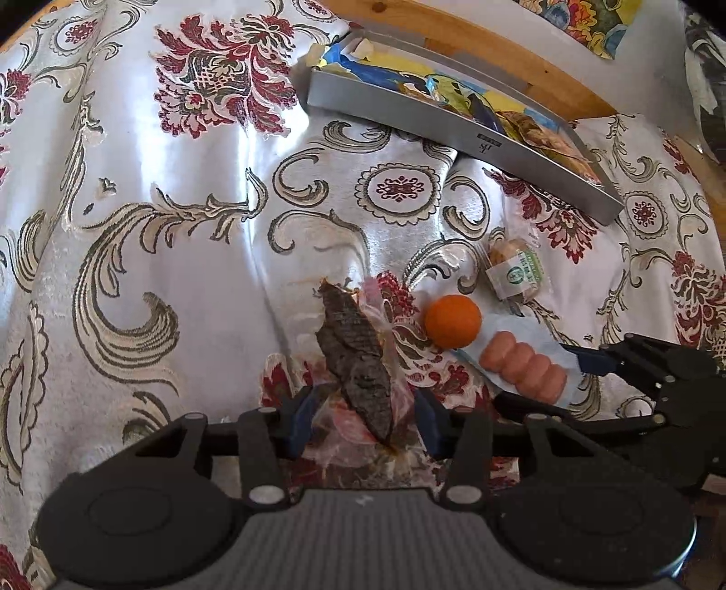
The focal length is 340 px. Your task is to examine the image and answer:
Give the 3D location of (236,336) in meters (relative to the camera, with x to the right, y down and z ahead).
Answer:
(-0.063, 0.011, 0.156)

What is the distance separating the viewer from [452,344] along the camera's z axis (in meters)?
0.20

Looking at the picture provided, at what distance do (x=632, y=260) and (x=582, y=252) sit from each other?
0.386 feet

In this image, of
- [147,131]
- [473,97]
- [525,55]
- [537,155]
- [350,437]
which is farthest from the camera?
[525,55]

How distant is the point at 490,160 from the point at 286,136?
188mm

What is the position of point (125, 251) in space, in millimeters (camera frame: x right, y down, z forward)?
(-118, -31, 132)

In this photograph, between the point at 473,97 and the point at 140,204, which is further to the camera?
the point at 473,97

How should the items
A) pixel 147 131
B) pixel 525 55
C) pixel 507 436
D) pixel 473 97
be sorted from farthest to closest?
pixel 525 55 > pixel 473 97 > pixel 147 131 > pixel 507 436

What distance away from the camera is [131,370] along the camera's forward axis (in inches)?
4.52

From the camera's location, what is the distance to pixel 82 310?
0.345 ft

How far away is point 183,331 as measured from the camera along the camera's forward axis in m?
0.14

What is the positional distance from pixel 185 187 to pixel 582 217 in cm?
36.2

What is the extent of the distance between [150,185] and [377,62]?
14.40 inches

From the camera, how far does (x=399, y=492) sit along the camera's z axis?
61mm

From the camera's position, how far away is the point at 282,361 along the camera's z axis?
6.38 inches

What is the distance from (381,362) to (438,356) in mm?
67

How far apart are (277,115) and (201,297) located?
0.18 m

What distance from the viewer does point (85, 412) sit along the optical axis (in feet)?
0.31

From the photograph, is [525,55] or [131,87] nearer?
[131,87]

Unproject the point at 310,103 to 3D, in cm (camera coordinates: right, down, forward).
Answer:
(-5.1, -19.3, 26.1)

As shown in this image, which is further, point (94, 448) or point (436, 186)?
point (436, 186)

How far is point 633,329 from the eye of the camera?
0.860 feet

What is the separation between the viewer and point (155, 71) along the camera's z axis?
0.16 m
